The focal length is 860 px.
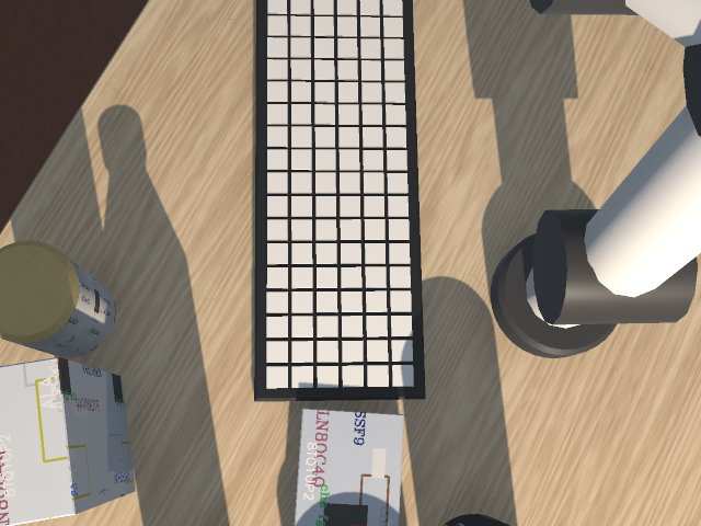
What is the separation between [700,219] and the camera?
411 millimetres

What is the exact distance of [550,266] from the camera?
54.9 centimetres

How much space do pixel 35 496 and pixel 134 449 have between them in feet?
0.595

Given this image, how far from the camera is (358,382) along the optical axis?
2.127 feet

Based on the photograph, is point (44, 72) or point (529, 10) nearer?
point (529, 10)

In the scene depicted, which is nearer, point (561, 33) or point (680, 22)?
point (680, 22)

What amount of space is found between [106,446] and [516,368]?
1.028 ft

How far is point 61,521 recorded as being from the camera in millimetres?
632

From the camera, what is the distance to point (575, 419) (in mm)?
670

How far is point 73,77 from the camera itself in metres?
1.147

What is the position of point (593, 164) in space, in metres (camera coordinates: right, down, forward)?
(0.201, -0.081, 0.711)

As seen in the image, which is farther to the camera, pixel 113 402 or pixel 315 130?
pixel 315 130

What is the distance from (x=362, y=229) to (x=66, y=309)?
0.778 feet

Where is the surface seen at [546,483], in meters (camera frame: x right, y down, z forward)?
(0.150, 0.170, 0.659)

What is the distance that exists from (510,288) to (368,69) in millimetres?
212

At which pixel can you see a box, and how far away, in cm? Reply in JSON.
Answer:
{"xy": [60, 439], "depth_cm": 47.1}

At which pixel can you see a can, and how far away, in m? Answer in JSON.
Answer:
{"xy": [52, 301], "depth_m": 0.541}

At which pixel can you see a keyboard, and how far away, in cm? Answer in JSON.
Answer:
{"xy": [336, 203], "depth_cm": 67.7}

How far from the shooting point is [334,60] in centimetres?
70.0

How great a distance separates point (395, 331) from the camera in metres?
0.657
